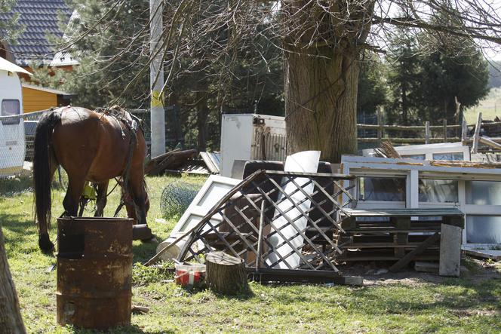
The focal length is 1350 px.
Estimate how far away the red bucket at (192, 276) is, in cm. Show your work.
Opposite edges: (174, 274), (205, 274)
True span ≈ 33.8 cm
Apparent span = 205 - 174 = 31 px
Depth = focal length · true span / apparent span = 1350 · 33.8 / 31 = 1471.9 cm
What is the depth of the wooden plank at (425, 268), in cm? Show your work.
Opposite edges: (414, 265), (438, 268)
True span ≈ 31.7 cm
Apparent span = √((438 - 414)² + (268 - 265)²) = 24 px
Depth = focal length · true span / apparent span = 1350 · 31.7 / 24 = 1783.1 cm
